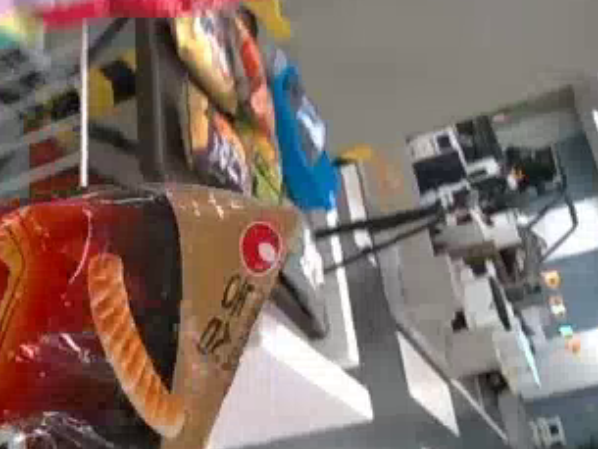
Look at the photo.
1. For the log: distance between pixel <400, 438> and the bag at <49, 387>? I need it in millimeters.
Looks like 5158 mm.
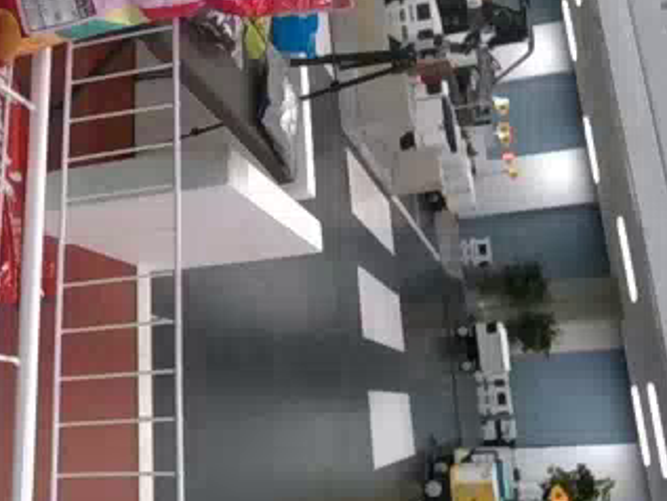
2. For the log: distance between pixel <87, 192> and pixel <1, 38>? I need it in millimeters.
Looks like 1529 mm.
